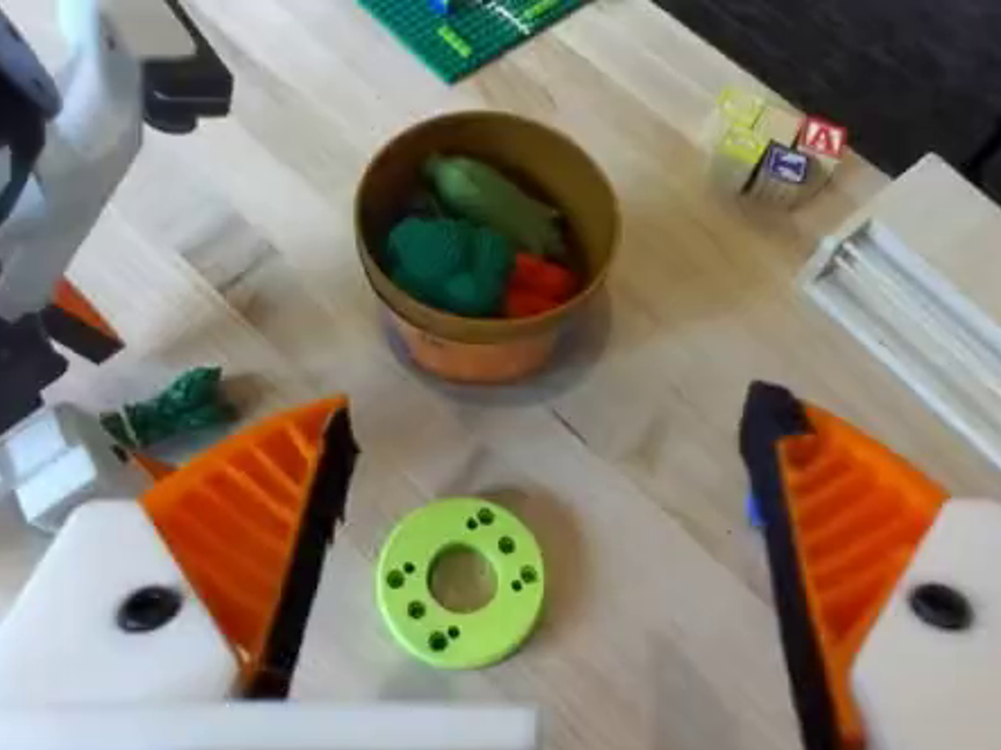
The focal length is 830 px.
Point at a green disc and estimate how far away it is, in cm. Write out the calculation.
Pixel: (460, 581)
Edges: (460, 499), (460, 667)
Size in the image = 667 − 499 = 168 px
Physical size ≈ 8.9 cm
Distance = focal length × physical size / size in the image = 830 × 8.9 / 168 = 44.0 cm
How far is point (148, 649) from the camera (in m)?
0.109
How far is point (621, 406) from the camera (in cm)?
52.5
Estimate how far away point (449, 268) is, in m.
0.433
